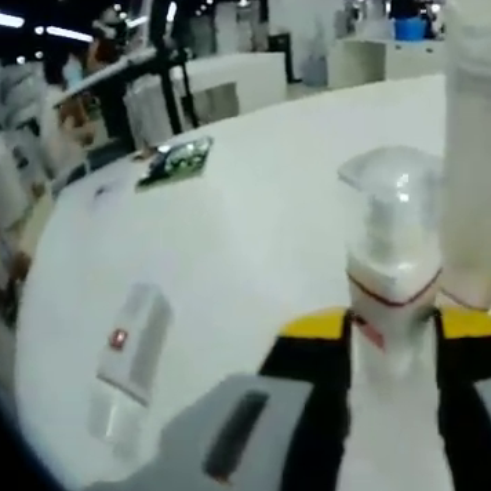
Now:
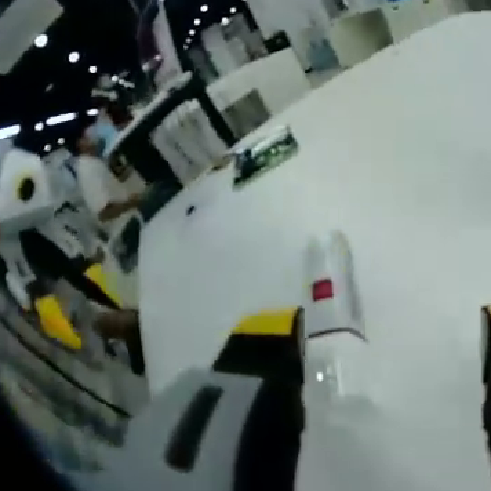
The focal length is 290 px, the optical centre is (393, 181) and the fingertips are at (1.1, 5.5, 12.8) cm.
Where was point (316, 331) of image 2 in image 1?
[105, 376]
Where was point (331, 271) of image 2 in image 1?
[134, 323]
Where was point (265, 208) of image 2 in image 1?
[154, 220]
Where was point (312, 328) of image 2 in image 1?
[103, 371]
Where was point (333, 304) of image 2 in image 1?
[122, 357]
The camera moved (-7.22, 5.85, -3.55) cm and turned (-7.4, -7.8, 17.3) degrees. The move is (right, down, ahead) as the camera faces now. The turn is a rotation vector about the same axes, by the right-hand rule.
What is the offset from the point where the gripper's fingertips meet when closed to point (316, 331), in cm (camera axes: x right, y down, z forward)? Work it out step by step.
In image 1: (105, 376)
Lens distortion: too large to triangulate
Depth ≈ 13.8 cm
Right of the camera ≈ -4.2 cm
Down from the camera ≈ 8.2 cm
Offset = (right, down, depth) − fingertips = (-4.2, 8.2, 13.8) − (1.1, 5.5, 12.8) = (-5.3, 2.7, 1.0) cm
Is that point where the fingertips would close? no
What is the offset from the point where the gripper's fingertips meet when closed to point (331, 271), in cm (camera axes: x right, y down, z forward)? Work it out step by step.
In image 1: (134, 323)
Lens distortion: too large to triangulate
Depth ≈ 16.9 cm
Right of the camera ≈ -3.8 cm
Down from the camera ≈ 5.5 cm
Offset = (right, down, depth) − fingertips = (-3.8, 5.5, 16.9) − (1.1, 5.5, 12.8) = (-4.9, 0.0, 4.1) cm
Is that point where the fingertips would close? no
